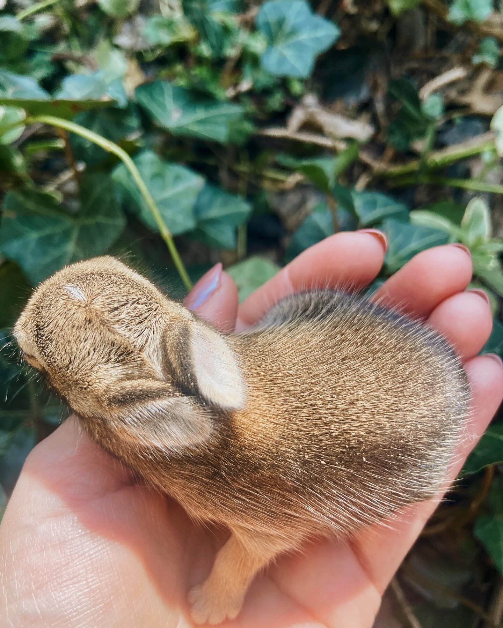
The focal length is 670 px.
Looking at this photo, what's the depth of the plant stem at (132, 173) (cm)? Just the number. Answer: 19.6
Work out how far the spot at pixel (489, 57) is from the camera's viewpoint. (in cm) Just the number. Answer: 24.0
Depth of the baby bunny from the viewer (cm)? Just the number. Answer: 16.6
